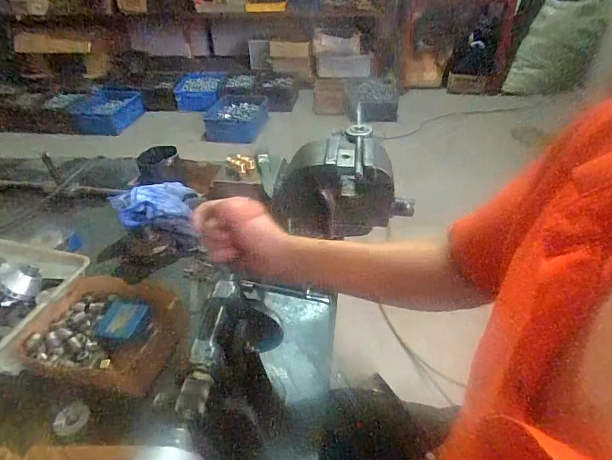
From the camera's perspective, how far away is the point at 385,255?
447 mm

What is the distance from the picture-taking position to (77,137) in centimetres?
250.8

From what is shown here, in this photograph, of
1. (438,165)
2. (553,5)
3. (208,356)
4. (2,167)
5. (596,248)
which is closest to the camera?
(596,248)

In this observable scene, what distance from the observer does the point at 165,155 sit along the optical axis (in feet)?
2.461

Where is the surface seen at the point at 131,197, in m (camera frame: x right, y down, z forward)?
(-0.302, -0.056, 0.685)

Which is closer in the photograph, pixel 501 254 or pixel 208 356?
pixel 208 356

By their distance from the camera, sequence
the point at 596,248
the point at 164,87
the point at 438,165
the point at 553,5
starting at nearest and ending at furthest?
1. the point at 596,248
2. the point at 553,5
3. the point at 438,165
4. the point at 164,87

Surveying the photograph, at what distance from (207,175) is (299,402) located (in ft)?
1.568

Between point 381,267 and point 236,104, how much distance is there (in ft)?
8.447

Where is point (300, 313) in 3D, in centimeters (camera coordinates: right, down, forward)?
(-0.8, 12.0, 57.1)

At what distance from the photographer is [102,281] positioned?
21.98 inches

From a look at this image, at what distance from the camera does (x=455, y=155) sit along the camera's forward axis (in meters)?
0.620

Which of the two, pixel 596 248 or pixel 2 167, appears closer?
pixel 596 248

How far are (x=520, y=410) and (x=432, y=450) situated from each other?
301mm

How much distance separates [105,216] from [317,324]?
19.73 inches

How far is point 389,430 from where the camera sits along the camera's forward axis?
498 mm

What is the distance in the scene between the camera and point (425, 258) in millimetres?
448

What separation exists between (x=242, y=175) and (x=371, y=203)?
21.8 centimetres

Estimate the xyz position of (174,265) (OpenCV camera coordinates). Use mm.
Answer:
(-216, 58, 652)

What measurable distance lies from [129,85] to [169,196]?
1.977m

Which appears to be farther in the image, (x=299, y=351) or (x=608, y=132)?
(x=299, y=351)

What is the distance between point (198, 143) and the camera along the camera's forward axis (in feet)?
8.346

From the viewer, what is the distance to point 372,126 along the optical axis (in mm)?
691
